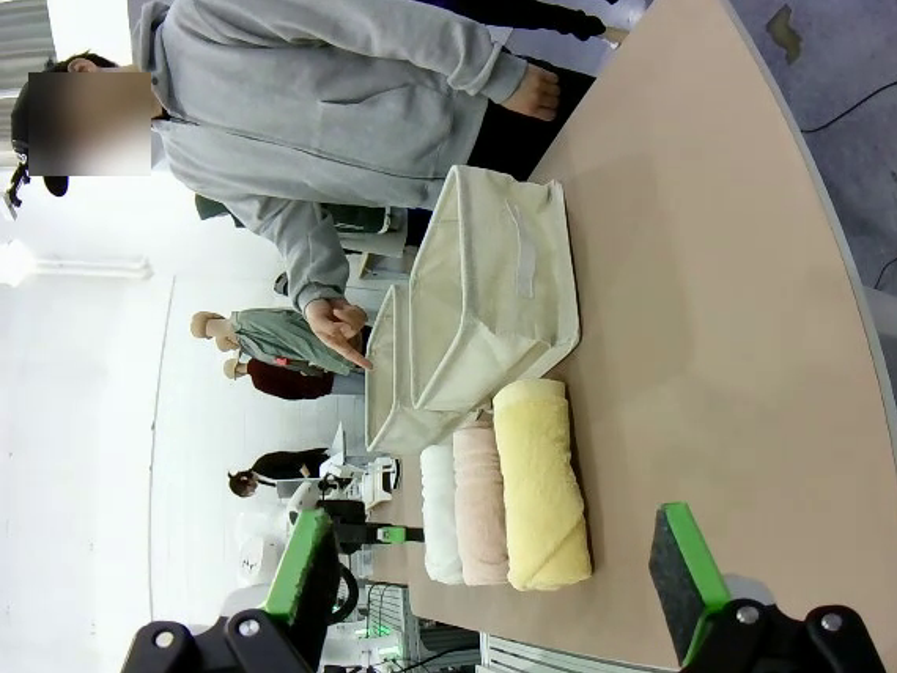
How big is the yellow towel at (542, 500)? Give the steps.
Actual size ≈ 20.9 cm
Edges: (532, 381), (551, 588)
Size in the image = sqrt((551 - 532)^2 + (588 - 381)^2) = 208 px
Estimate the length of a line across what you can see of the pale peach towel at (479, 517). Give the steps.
Actual size ≈ 20.6 cm
Edges: (474, 424), (484, 584)
Size in the image = sqrt((484 - 474)^2 + (584 - 424)^2) = 160 px
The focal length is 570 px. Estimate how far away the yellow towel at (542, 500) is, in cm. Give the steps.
Depth = focal length * actual size / size in the image = 570 * 20.9 / 208 = 57.3 cm
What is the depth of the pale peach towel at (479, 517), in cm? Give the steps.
Depth = focal length * actual size / size in the image = 570 * 20.6 / 160 = 73.4 cm
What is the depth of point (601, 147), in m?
0.58
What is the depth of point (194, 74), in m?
0.62
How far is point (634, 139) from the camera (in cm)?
51.5
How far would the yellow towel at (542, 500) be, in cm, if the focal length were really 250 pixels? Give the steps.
Depth = focal length * actual size / size in the image = 250 * 20.9 / 208 = 25.1 cm
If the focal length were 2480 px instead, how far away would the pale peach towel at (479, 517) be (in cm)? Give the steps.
Depth = focal length * actual size / size in the image = 2480 * 20.6 / 160 = 319.3 cm
